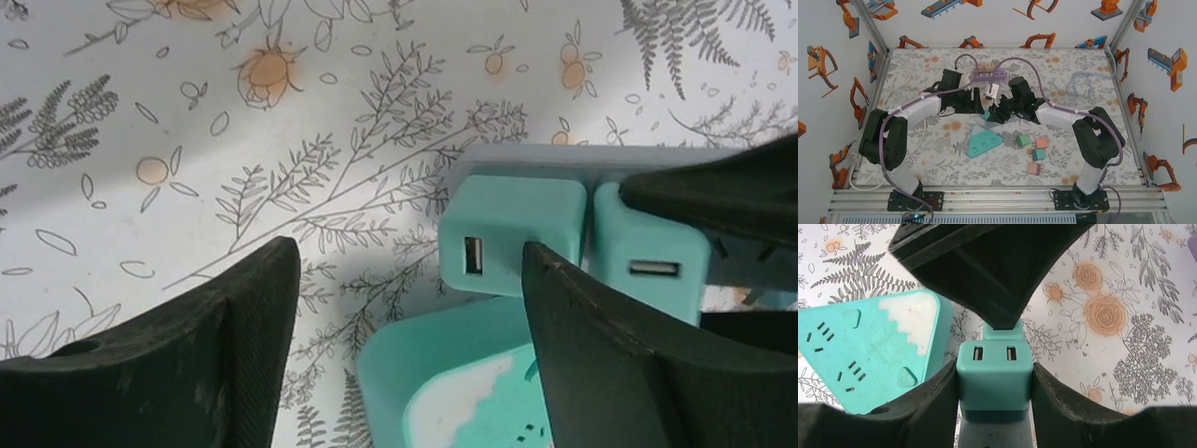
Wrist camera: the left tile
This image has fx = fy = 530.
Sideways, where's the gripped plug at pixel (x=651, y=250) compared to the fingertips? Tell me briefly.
Best guess: 62 millimetres right.
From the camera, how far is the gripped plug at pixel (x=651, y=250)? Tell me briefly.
134 millimetres from the camera.
